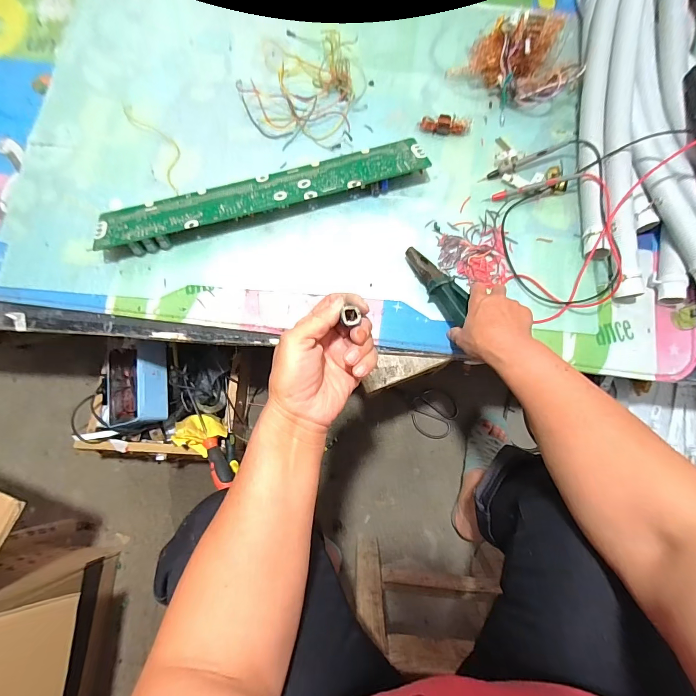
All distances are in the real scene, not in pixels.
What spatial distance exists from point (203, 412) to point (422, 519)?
1.612 feet

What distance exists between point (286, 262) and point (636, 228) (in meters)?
0.510

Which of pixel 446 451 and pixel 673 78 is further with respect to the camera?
pixel 446 451

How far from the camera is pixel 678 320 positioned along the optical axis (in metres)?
0.508

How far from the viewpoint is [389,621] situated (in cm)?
66.5

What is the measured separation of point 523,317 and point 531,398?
11.2 cm

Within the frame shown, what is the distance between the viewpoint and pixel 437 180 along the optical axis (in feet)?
1.836

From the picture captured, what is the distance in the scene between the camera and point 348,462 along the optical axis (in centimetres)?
74.3

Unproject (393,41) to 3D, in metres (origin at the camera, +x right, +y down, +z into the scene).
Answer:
(0.079, -0.520, 0.613)

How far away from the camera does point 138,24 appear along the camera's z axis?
653 millimetres

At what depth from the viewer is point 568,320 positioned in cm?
50.5

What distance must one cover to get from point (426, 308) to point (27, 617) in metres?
0.692

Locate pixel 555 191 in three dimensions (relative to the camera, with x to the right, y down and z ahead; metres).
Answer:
(0.320, -0.240, 0.543)

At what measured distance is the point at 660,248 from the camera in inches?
20.55

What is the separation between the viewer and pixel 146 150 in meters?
0.584

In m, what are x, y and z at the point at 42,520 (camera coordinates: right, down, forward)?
(-0.622, 0.352, 0.719)

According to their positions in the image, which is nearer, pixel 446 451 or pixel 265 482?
pixel 265 482

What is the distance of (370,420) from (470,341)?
1.312ft

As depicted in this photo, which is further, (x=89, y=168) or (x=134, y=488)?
(x=134, y=488)

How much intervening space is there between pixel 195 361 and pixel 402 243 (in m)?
0.467

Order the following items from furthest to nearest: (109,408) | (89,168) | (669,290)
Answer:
(109,408), (89,168), (669,290)

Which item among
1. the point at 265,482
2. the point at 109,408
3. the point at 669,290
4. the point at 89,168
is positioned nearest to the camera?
the point at 265,482

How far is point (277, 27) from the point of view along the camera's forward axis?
2.053 ft
